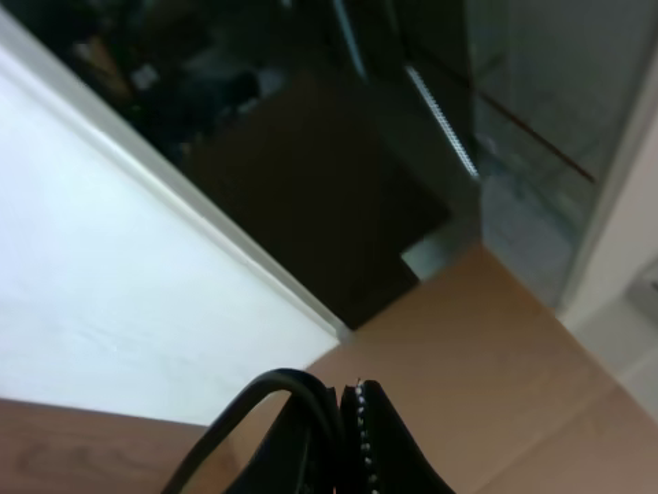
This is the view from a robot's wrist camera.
- the point at 527,233 compared to the point at 337,362, nearer: point at 337,362
- depth to the point at 565,413 (cm): 83.5
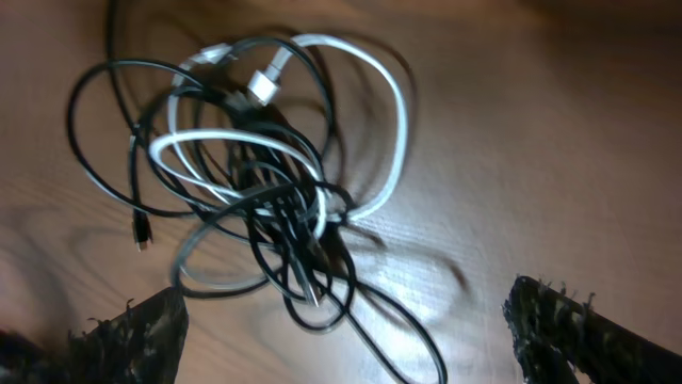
- the point at 133,106 compared to the point at 124,256, nearer: point at 133,106
- depth to the point at 104,91 (cm): 27.1
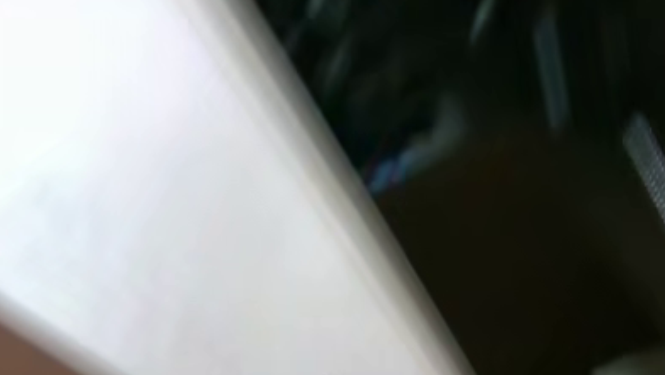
- the point at 263,180 compared to the point at 319,336, nearer: point at 263,180
- depth to the point at 158,117 (cm): 46.0
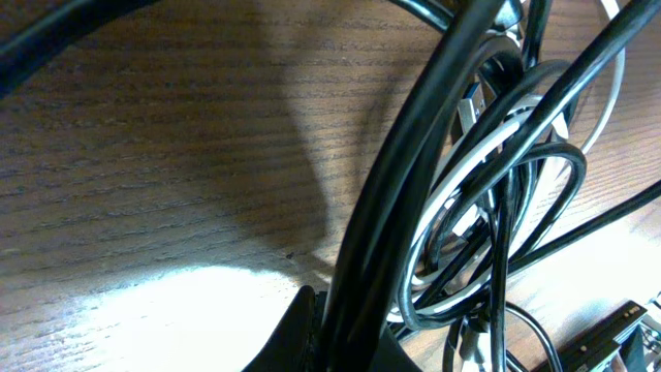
- the point at 573,277 compared to the point at 394,202, nearer: point at 394,202
- depth to the point at 475,168 (cm): 9.5
